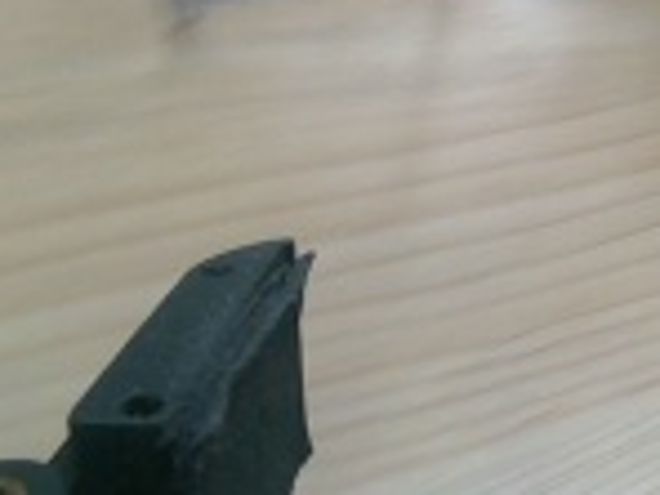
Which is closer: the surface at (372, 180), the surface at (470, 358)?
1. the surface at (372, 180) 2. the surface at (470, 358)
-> 2
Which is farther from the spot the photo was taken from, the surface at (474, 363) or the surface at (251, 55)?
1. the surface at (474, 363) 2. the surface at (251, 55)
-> 2
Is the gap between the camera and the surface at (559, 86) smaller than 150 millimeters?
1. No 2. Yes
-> 1
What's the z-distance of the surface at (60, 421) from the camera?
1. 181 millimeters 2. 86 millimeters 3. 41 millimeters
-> 1
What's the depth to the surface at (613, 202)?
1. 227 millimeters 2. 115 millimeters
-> 1
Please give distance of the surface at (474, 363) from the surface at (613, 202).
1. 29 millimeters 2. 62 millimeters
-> 2
